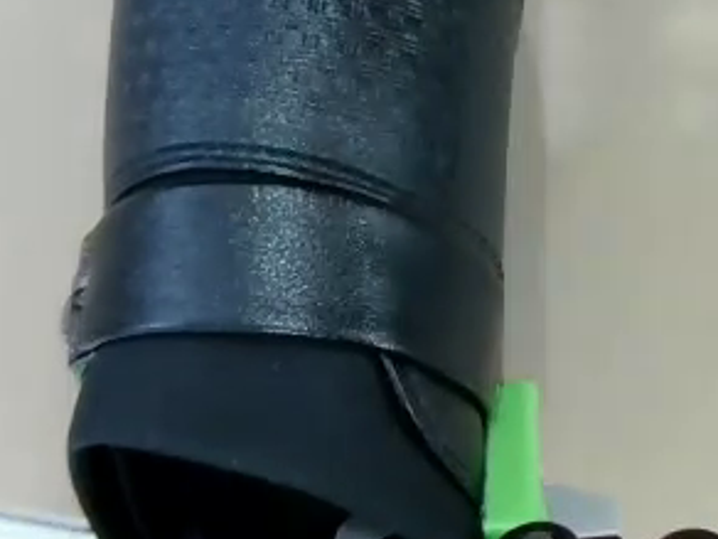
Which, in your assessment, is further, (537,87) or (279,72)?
(537,87)

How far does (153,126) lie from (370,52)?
0.032m

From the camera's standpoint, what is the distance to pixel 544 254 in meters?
0.246

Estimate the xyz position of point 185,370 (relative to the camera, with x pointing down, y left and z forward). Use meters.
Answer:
(0.013, 0.022, 0.111)

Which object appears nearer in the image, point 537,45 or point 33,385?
point 537,45

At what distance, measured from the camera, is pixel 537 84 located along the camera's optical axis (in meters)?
0.232

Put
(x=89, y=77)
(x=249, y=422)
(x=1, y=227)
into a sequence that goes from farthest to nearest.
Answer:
1. (x=1, y=227)
2. (x=89, y=77)
3. (x=249, y=422)

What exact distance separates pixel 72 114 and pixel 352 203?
6.82 inches

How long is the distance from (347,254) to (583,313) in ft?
0.487

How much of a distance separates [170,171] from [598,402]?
0.174m

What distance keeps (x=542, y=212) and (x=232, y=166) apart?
0.141 metres

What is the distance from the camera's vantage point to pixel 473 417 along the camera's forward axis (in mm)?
124

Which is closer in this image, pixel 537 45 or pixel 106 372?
pixel 106 372

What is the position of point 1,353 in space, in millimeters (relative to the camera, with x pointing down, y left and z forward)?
(30, 125, 294)

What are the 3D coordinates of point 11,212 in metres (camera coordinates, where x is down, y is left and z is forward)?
(-0.017, 0.114, 0.277)

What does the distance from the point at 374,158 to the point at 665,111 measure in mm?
136

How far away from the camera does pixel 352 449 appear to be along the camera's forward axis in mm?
110

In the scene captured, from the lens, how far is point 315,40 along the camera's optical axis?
120 millimetres

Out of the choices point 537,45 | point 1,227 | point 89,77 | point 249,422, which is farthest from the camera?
point 1,227

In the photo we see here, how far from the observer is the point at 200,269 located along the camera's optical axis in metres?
0.115

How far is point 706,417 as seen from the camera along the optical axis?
0.823ft

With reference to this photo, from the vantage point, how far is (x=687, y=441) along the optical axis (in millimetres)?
254

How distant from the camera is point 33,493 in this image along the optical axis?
12.19 inches
